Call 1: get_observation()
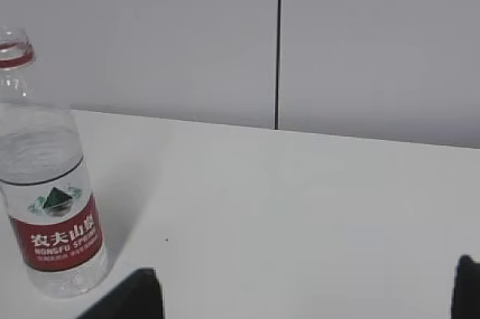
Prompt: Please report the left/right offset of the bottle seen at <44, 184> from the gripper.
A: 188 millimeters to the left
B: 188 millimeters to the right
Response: A

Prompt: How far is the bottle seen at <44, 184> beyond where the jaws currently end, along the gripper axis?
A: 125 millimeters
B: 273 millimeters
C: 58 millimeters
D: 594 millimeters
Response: B

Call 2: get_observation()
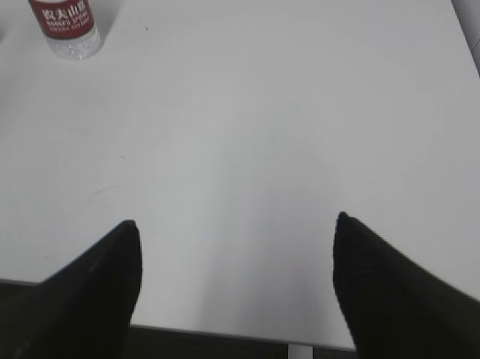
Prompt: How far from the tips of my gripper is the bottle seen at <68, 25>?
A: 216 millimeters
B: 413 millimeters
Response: B

